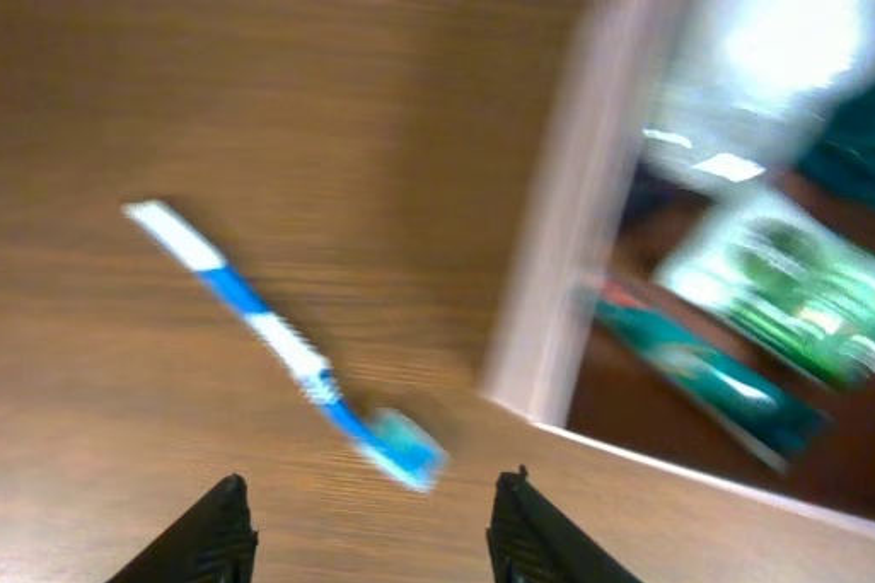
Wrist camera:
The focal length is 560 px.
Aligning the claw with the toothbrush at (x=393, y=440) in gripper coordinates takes 1 cm to the right and 10 cm down.
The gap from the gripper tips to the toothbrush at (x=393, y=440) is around 17 cm.
